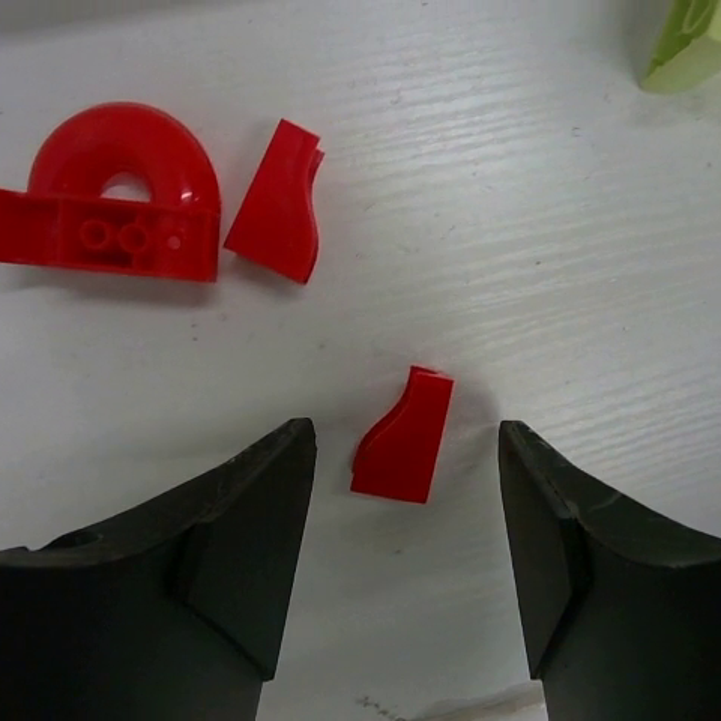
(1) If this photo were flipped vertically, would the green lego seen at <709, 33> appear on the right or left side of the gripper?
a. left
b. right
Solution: b. right
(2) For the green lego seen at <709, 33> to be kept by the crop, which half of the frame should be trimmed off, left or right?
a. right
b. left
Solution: b. left
